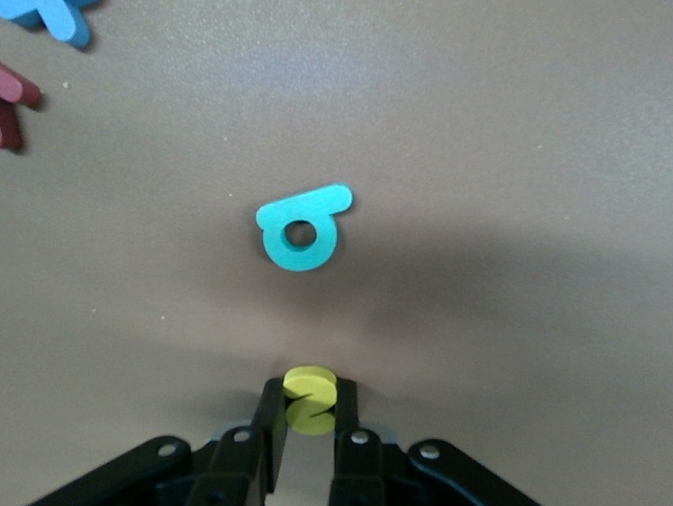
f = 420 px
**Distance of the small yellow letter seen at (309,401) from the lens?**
5.9 inches.

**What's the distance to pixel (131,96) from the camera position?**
5.3 inches.

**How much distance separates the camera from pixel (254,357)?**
6.1 inches.

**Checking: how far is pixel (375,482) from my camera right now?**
3.6 inches.

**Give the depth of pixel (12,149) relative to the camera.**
5.5 inches.

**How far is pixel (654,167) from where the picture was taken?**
5.3 inches.

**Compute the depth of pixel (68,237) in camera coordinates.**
5.8 inches.

